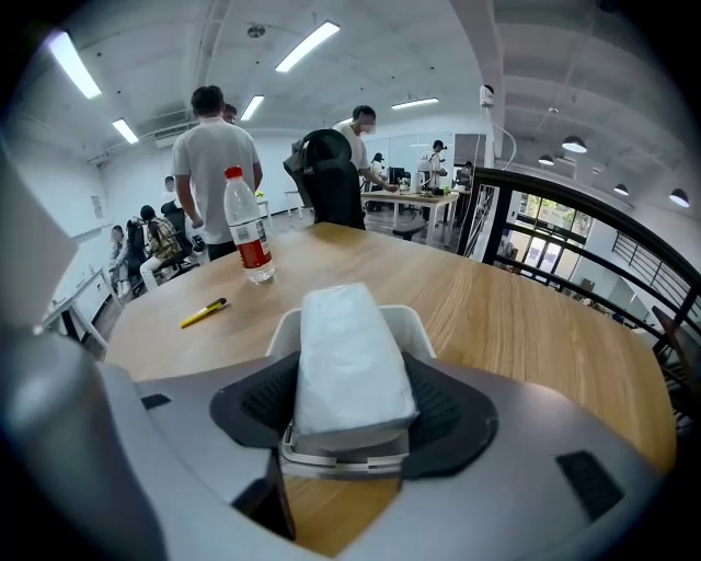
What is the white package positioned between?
The white package is between the two dark fingers of the gripper.
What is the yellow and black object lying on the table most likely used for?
Cutting things
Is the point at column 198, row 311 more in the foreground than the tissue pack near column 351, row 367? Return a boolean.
false
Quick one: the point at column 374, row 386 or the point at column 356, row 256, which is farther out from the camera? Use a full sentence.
Between the point at column 356, row 256 and the point at column 374, row 386, the greater distance from the camera belongs to the point at column 356, row 256.
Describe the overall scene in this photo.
A gripper holds a white, soft-looking package over a wooden table in a bright indoor workspace. Several people stand or sit in the background among desks and chairs, under ceiling lights. A dark railing on the right overlooks a lower area with large windows.
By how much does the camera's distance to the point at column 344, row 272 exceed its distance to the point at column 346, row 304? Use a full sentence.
The front-to-back separation from the point at column 346, row 304 back to the point at column 344, row 272 is 22.5 centimeters.
